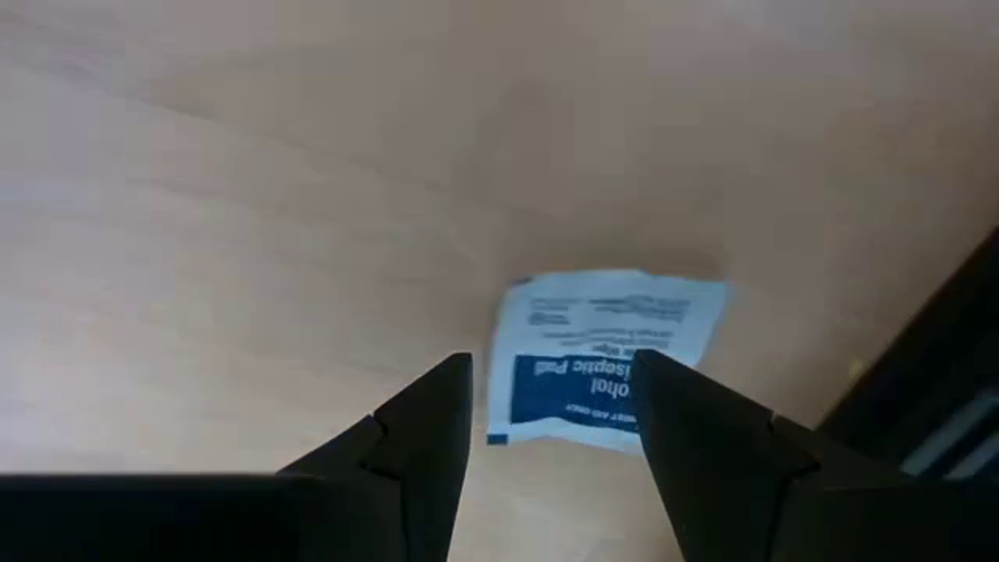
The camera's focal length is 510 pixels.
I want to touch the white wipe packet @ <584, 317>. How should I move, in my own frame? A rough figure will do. right by 1 cm, up by 1 cm, forward by 1 cm
